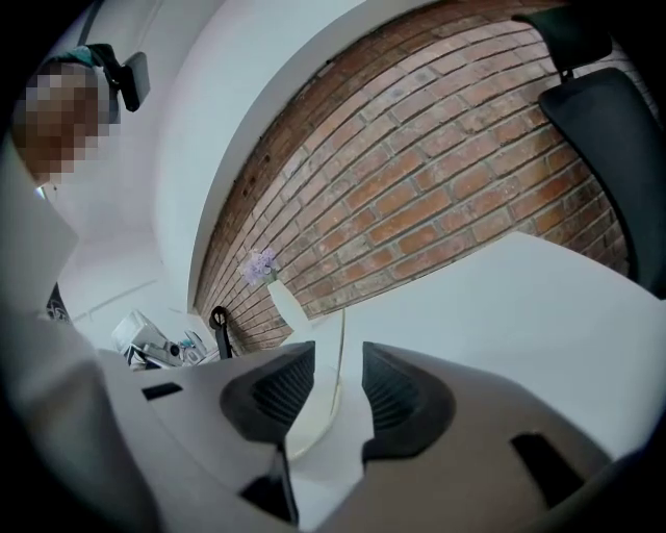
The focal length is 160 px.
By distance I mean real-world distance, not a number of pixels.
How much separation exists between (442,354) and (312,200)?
512 millimetres

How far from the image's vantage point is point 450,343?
0.606ft

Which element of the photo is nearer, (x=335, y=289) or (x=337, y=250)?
(x=337, y=250)

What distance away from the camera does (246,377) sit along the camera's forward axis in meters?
0.055

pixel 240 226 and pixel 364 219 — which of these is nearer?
pixel 364 219

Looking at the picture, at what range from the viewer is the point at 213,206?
626mm

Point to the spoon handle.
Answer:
[342,329]

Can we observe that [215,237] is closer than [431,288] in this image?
No

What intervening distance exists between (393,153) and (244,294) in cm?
103.8

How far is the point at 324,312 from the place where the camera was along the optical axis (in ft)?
2.069

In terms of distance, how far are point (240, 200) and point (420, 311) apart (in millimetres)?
828

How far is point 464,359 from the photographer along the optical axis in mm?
146

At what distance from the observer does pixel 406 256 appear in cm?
41.4

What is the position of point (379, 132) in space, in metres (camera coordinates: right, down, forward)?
(0.118, -0.353, 0.334)

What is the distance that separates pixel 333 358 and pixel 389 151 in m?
0.530

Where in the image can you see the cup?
[310, 422]

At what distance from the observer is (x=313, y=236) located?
1.748ft

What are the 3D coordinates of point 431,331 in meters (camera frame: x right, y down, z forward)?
(0.164, 0.111, 0.231)

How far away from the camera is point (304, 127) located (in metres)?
0.412
